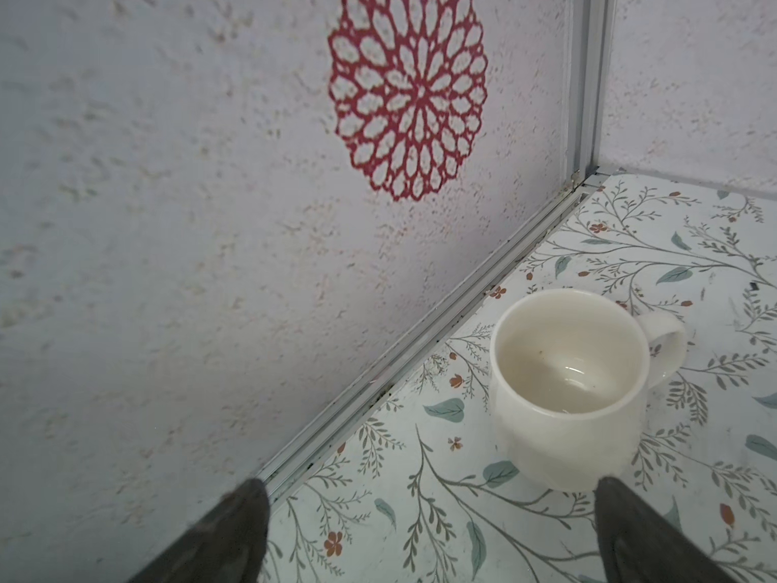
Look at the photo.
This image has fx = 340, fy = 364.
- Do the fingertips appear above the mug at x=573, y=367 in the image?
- no
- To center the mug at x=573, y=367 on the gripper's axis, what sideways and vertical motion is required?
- right by 10.2 centimeters and down by 6.3 centimeters
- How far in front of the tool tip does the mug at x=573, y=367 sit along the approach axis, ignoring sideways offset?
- 13.9 centimeters
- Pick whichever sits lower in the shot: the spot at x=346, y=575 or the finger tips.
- the spot at x=346, y=575
